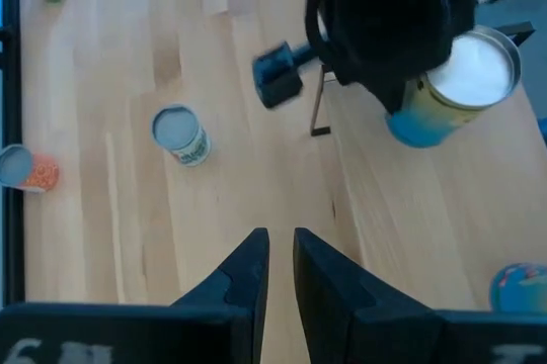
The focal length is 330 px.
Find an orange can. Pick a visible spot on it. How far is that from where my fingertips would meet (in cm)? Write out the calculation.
Where the fingertips would meet: pixel (279, 242), depth ≈ 11.0 cm
Orange can: pixel (26, 171), depth ≈ 47.9 cm
Forward = object depth - fingertip depth = 47.9 - 11.0 = 36.9 cm
Right of the fingertips ≈ -33.7 cm
Down from the fingertips ≈ -3.9 cm
Straight-line distance = √(forward² + right² + down²) = √(36.9² + (-33.7)² + (-3.9)²) = 50.1 cm
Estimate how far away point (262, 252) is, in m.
0.084
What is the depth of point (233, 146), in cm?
51.1
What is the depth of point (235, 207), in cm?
49.0
